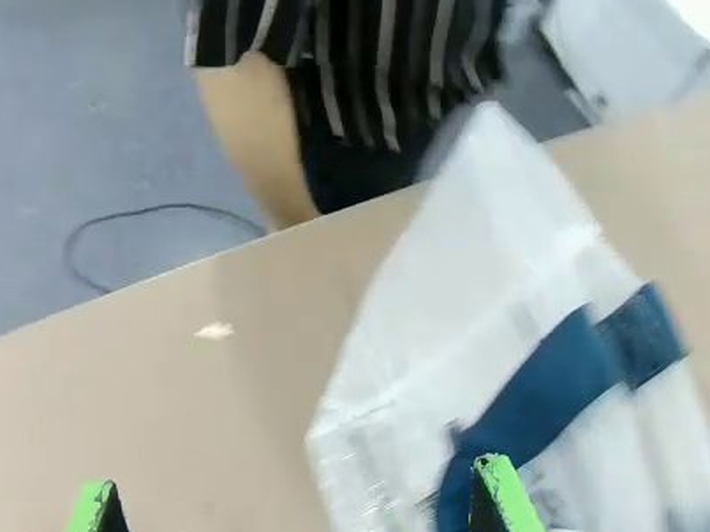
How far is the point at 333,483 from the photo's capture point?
45.7 centimetres

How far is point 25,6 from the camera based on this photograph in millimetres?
1925

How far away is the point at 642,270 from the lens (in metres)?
0.584

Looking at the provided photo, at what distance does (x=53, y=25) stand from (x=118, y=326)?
1.840 meters

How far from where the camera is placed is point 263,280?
52.4 cm

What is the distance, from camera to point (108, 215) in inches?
62.30

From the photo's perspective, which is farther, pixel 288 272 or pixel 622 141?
pixel 622 141

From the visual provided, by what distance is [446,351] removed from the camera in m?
0.395

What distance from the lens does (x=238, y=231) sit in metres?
1.610

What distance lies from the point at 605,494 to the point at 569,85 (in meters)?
1.877

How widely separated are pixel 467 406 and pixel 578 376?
11.8cm

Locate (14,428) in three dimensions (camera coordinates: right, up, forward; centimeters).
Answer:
(-26.5, -12.4, 43.8)

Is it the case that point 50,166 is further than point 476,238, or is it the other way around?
point 50,166

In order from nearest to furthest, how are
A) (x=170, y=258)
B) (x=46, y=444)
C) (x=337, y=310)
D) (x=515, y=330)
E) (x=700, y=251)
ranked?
(x=515, y=330) → (x=46, y=444) → (x=337, y=310) → (x=700, y=251) → (x=170, y=258)

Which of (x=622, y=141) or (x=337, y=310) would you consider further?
(x=622, y=141)

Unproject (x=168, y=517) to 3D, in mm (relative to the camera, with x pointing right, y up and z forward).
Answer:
(-136, -183, 429)

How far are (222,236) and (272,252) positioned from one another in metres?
1.095

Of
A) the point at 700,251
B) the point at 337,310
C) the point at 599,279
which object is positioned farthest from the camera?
the point at 700,251

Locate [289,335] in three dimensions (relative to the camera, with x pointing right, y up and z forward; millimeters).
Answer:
(-52, -55, 506)

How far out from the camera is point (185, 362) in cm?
48.4

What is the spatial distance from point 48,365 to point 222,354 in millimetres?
143

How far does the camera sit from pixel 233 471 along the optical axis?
45.1cm

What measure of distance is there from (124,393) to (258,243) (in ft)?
0.551
